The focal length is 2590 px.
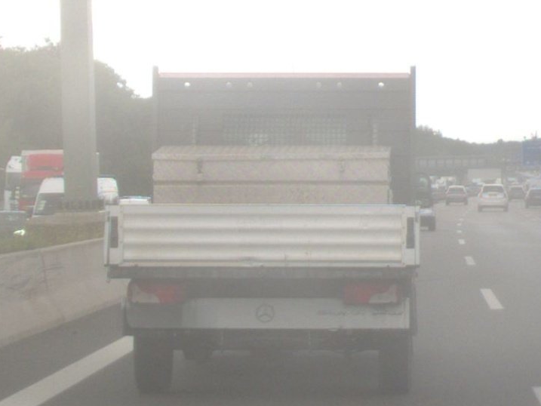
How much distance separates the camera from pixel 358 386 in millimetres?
16793

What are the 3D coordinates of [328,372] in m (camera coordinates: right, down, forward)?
(0.38, 1.10, 16.83)

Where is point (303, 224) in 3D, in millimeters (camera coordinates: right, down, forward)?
(200, 126, 15512)

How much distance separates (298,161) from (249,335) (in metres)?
1.99

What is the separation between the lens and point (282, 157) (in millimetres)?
17471

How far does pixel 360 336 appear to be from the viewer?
15.8 m

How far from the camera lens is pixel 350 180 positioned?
57.4 ft

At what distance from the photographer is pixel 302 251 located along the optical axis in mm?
15533

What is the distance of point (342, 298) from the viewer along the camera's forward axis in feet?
52.1

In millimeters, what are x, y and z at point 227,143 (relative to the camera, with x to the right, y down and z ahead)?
(-305, -414, 18275)

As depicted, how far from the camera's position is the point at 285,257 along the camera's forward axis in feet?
50.9

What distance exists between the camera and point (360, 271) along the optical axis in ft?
50.9

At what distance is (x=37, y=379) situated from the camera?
2042 centimetres
